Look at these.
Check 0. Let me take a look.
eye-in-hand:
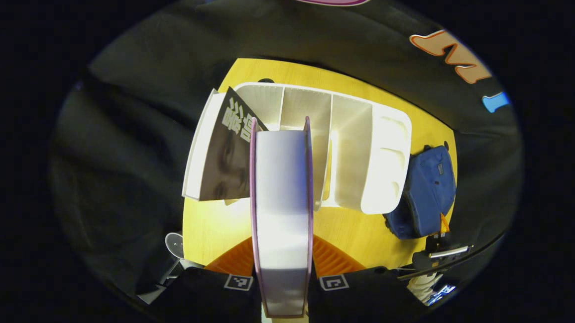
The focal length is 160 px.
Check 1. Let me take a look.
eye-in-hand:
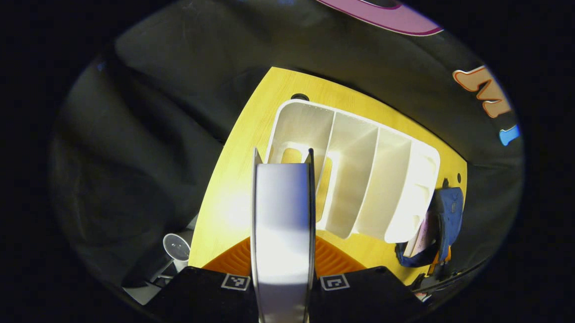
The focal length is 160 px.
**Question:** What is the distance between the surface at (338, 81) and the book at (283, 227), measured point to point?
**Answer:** 50.0 centimeters

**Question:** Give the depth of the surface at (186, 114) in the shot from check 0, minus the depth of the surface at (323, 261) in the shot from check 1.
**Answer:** 45.3 centimeters

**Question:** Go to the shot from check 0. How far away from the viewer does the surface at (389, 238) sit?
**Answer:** 41.8 centimeters

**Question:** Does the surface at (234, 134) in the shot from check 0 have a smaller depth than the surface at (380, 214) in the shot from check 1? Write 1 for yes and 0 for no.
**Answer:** 1

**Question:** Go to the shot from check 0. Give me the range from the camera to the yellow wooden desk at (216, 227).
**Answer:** 34.9 centimeters

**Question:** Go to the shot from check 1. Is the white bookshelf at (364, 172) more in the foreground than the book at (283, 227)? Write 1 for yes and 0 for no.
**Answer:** 0

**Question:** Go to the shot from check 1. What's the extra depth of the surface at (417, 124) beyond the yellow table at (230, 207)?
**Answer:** 12.7 centimeters

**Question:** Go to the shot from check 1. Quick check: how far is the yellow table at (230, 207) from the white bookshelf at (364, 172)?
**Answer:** 30.0 centimeters

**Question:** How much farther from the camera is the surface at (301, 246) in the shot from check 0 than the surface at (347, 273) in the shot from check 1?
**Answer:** 2.2 centimeters

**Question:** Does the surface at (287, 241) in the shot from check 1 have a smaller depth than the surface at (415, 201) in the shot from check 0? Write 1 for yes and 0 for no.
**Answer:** 1

